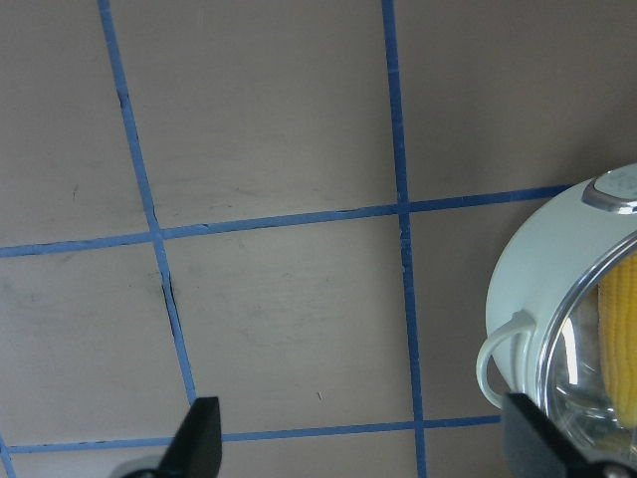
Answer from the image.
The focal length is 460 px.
farther item, the surface at (338, 216) vs the pot at (537, 289) = The surface at (338, 216).
sensor-to-surface at (259, 178) distance = 42.6 centimeters.
the surface at (204, 72) distance to camera = 40.2 centimeters.
camera-to-surface at (183, 387) distance = 49.5 centimeters.
camera-to-surface at (267, 452) distance = 51.3 centimeters.
depth reading for the surface at (441, 298) = 44.9 centimeters.
the surface at (232, 243) distance from viewpoint = 44.5 centimeters.
d(the surface at (183, 387), the pot at (537, 289)) = 36.8 centimeters.
